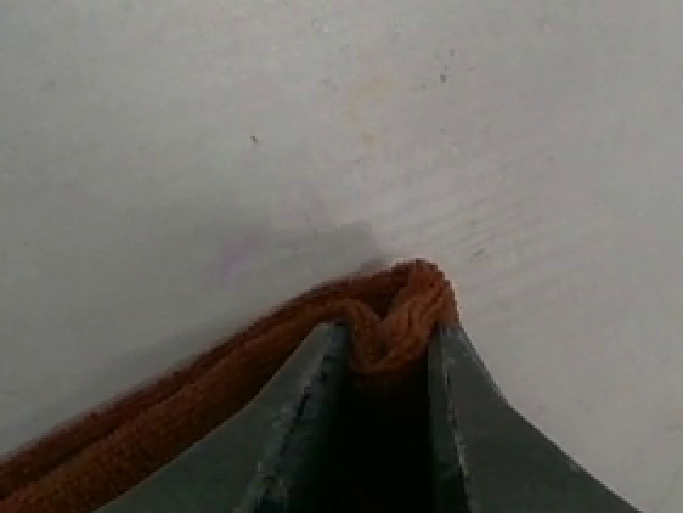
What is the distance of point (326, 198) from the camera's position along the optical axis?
16.4 cm

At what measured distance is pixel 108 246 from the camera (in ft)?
0.505

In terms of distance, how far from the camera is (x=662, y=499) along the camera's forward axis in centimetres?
20.2

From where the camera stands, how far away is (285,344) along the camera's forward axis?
0.160 metres

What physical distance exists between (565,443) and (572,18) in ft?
0.277

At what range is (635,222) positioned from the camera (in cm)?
18.5

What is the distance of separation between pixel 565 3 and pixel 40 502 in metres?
0.122

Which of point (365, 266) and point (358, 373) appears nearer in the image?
point (358, 373)

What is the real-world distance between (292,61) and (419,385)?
0.057m

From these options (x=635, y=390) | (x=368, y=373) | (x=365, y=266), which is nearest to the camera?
(x=368, y=373)

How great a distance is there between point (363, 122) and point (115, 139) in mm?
41

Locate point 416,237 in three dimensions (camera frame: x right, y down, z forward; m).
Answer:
(0.014, -0.004, 0.171)

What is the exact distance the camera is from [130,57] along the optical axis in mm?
149

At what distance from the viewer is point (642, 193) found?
0.185 m

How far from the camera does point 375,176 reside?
0.544ft

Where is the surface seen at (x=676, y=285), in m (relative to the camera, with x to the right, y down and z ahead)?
(0.070, 0.006, 0.192)

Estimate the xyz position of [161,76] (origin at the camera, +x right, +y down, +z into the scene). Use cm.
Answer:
(-2.8, -2.8, 15.1)

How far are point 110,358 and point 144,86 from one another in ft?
0.144

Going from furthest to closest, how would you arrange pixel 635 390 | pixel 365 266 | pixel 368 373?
pixel 635 390
pixel 365 266
pixel 368 373

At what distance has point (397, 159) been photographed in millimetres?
166

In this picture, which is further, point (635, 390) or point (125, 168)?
point (635, 390)

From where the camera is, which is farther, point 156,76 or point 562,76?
point 562,76

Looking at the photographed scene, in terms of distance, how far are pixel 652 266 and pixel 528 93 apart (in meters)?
0.046
